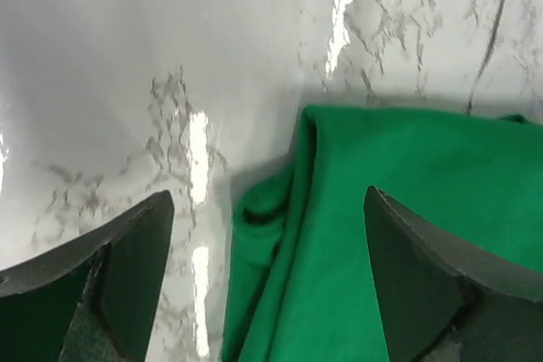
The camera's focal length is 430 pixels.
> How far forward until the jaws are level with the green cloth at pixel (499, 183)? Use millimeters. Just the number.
39
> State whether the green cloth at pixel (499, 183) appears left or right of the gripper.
right
